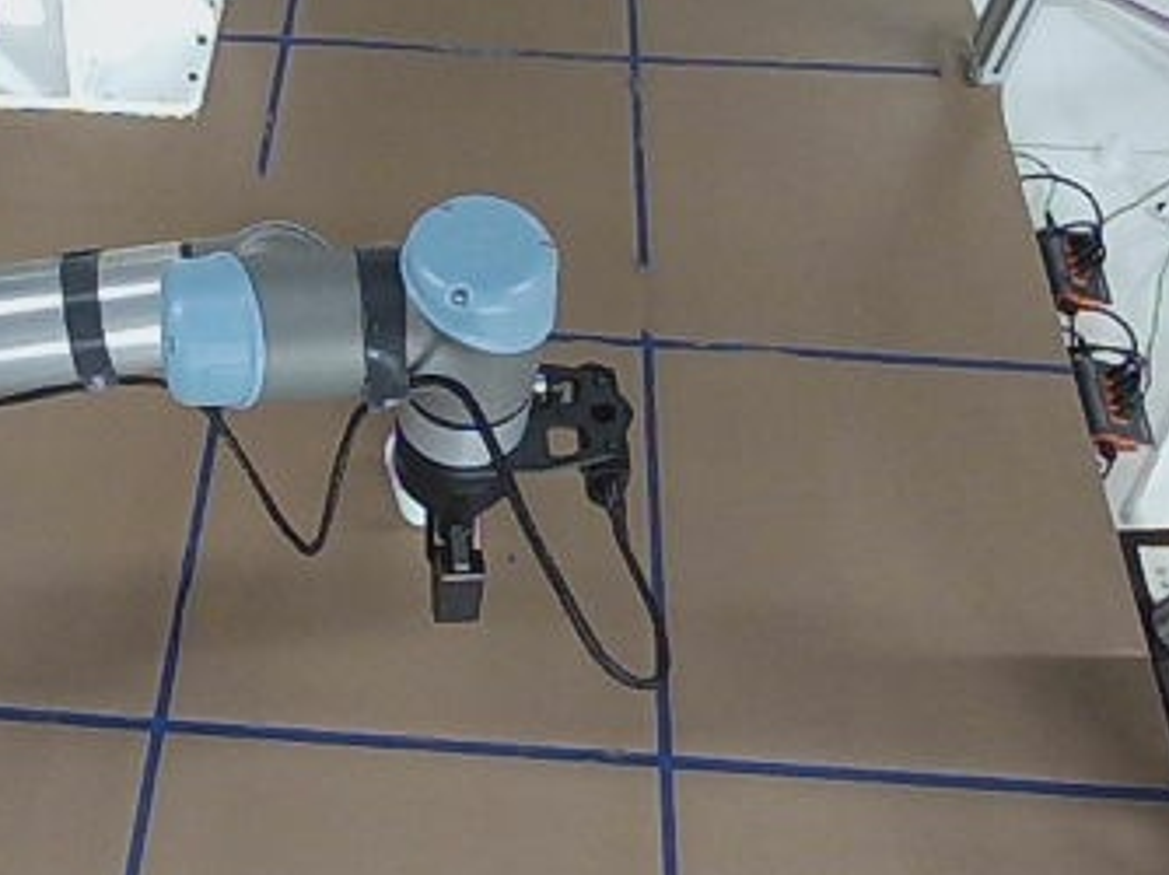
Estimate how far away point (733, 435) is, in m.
1.18
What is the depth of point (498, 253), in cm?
61.0
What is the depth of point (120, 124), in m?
1.40
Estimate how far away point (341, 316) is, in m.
0.62
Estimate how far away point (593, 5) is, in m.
1.53
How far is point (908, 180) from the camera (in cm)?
136.1
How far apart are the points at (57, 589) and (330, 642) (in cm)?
23.8
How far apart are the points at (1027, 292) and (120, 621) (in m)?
0.92
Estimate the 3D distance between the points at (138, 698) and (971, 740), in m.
0.66
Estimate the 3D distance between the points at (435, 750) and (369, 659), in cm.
9.2
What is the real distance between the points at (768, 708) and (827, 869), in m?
0.13
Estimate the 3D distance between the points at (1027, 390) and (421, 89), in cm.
69.3
